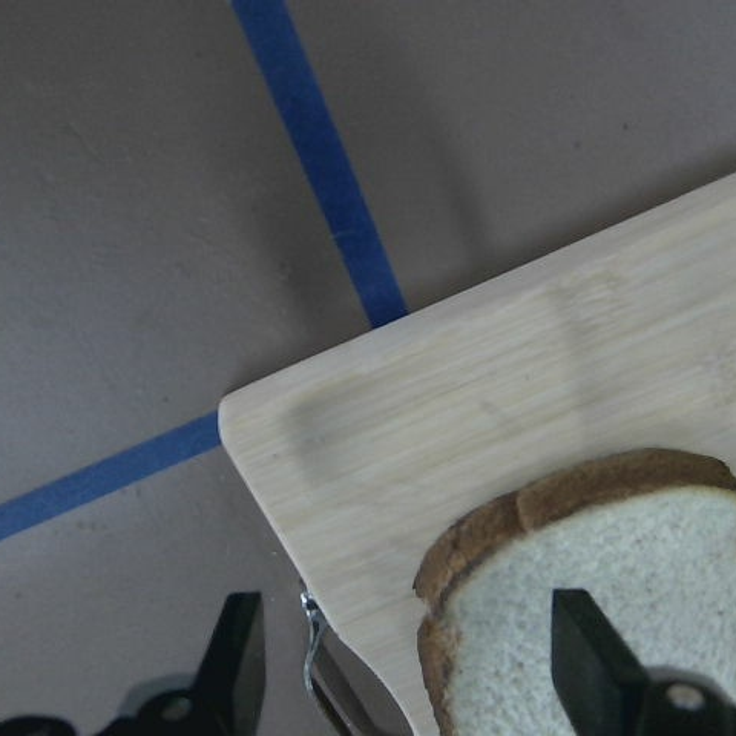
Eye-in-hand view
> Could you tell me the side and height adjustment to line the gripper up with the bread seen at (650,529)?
6.5 centimetres to the right; 1.5 centimetres up
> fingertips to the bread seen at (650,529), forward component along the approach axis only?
about 2.5 centimetres
